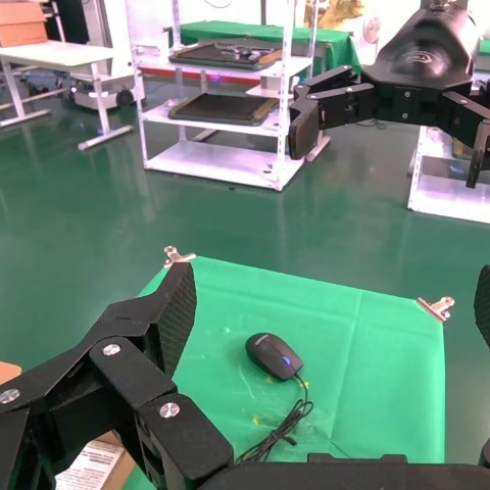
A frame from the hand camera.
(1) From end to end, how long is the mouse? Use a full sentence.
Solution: Physically, the mouse is about 9.5 cm in length.
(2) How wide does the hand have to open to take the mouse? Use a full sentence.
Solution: The physical width of the mouse comes out to 5.2 cm.
